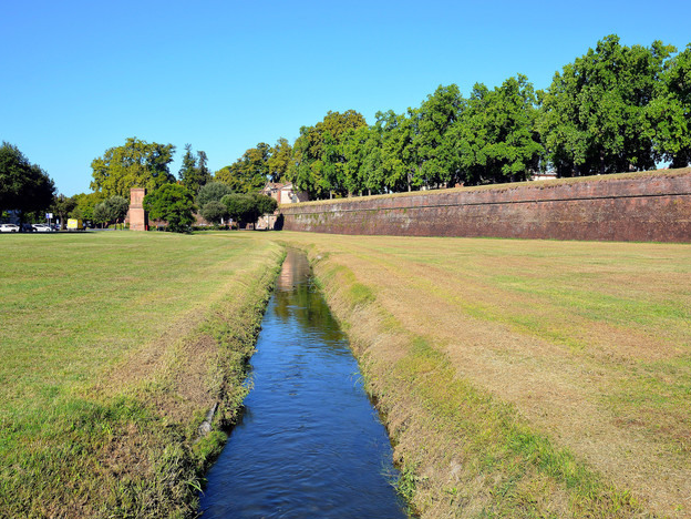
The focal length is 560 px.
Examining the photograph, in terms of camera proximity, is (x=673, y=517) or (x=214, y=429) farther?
(x=214, y=429)

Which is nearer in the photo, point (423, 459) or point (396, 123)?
point (423, 459)

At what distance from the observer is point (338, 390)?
35.4ft

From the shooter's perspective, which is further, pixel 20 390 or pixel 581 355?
pixel 581 355

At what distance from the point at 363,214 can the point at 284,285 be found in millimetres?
44175

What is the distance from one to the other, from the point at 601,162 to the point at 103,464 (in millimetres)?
52506

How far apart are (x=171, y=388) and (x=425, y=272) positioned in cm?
1447

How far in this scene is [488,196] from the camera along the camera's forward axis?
1958 inches

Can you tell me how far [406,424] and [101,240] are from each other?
46804 mm

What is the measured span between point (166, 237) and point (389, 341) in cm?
5175

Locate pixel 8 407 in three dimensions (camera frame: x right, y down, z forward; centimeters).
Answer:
(-369, 164, 652)

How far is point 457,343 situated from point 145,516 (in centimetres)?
588

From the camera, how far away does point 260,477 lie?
23.8ft

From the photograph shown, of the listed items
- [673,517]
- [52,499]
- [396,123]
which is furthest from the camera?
[396,123]

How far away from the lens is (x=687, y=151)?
43.2 meters

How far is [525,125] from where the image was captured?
191 ft

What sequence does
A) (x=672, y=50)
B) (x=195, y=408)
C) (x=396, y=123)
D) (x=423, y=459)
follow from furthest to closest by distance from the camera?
(x=396, y=123)
(x=672, y=50)
(x=195, y=408)
(x=423, y=459)

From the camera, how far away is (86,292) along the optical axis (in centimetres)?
1567

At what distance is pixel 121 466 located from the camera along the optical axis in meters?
5.84

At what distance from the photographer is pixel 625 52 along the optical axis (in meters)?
46.4

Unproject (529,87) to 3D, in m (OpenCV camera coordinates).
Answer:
(20.84, -19.43, 61.67)

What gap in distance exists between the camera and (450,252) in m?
32.1

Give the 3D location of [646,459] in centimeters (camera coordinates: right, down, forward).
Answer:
(281, 187, 496)
